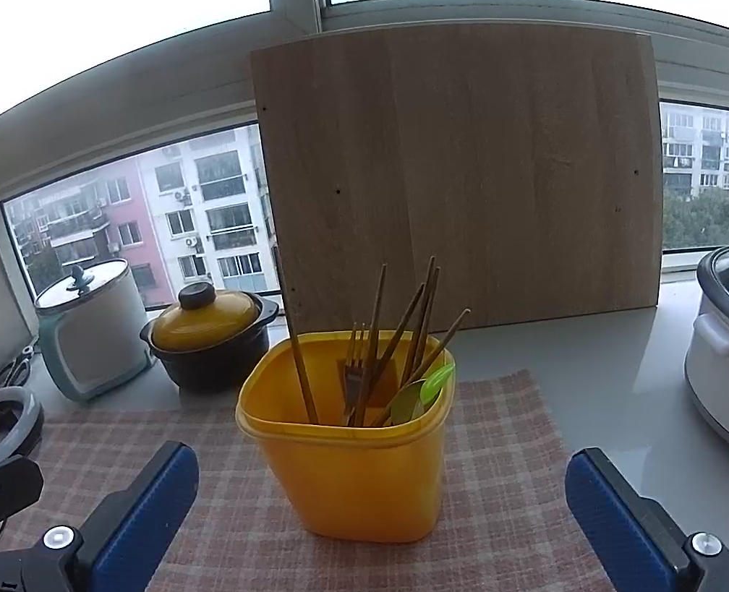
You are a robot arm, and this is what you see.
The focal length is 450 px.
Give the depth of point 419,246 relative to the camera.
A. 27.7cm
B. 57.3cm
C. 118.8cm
B
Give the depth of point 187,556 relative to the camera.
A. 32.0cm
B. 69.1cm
A
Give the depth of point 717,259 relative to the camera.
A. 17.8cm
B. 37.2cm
B
